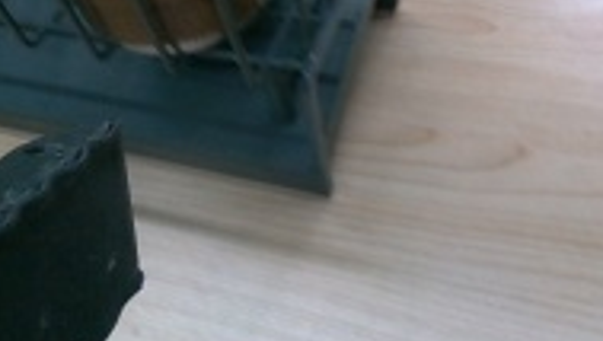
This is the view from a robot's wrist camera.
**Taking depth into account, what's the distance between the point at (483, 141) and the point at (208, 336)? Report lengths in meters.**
0.111

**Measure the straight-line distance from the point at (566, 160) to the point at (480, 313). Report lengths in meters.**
0.064

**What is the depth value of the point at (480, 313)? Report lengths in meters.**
0.210

